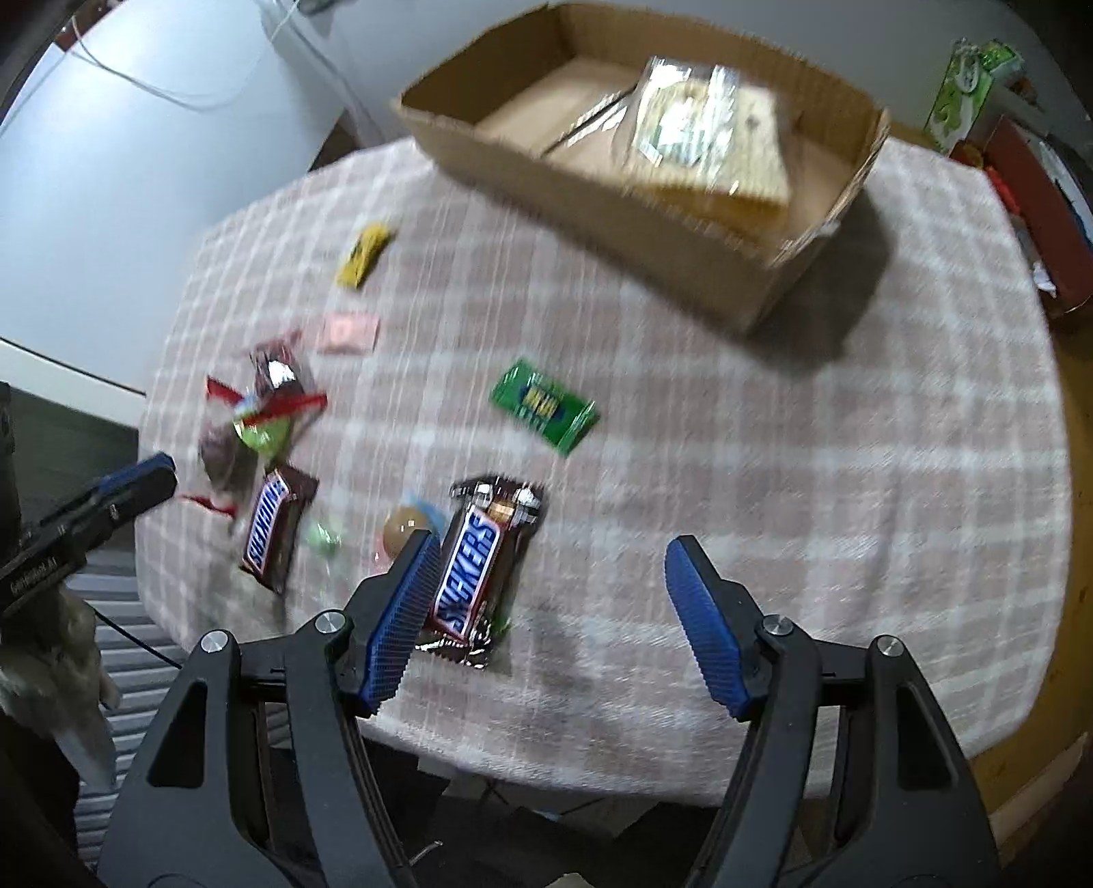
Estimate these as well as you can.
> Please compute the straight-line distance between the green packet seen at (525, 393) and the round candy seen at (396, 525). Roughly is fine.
roughly 0.09 metres
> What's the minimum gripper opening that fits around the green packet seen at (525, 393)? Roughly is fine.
roughly 0.02 metres
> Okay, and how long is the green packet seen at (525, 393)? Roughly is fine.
roughly 0.05 metres
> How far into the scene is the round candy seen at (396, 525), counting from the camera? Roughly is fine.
roughly 0.18 metres
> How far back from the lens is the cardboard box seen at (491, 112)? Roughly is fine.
roughly 0.25 metres
